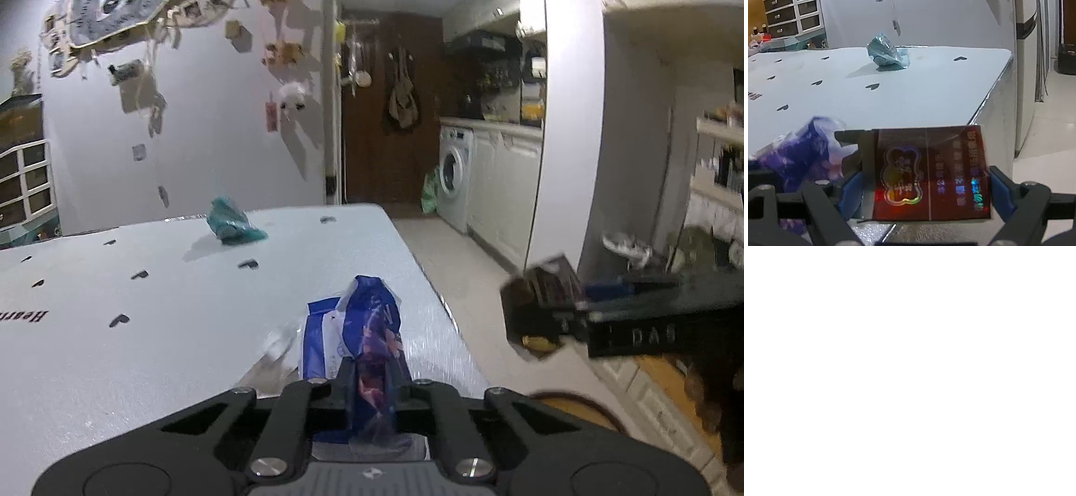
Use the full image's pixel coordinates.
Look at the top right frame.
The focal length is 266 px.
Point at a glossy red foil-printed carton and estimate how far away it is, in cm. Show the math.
Location: (930, 173)
Edge pixels: (865, 174), (988, 173)
Apparent span = sqrt((988 - 865)^2 + (174 - 173)^2) = 123 px
True span: about 5.7 cm
Distance from the camera = focal length * true span / apparent span = 266 * 5.7 / 123 = 12.3 cm
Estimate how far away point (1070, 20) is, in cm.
264.7
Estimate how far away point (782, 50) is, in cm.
135.8
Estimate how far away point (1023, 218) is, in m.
0.069
